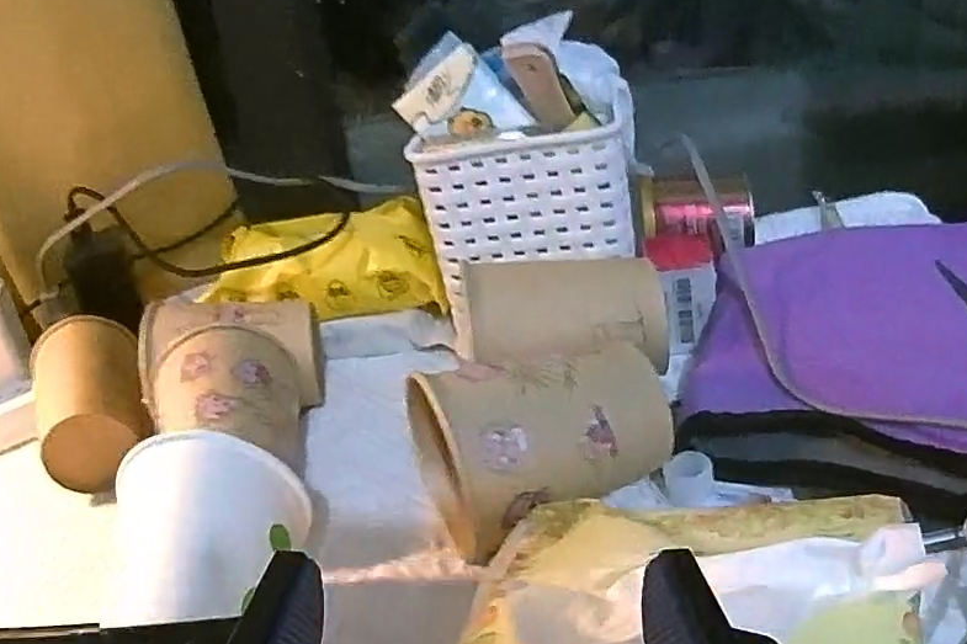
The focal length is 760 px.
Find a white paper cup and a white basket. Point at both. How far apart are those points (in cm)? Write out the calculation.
White paper cup: pixel (207, 504), depth: about 23.7 cm
White basket: pixel (508, 197), depth: about 33.9 cm
Offset across the image: about 16.0 cm
Depth offset = 33.9 - 23.7 = 10.2 cm
Distance = sqrt(offset across the image^2 + depth offset^2) = sqrt(16.0^2 + 10.2^2) = 19.0 cm
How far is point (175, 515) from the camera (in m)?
0.231
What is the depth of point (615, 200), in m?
0.336
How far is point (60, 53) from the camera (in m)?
0.357
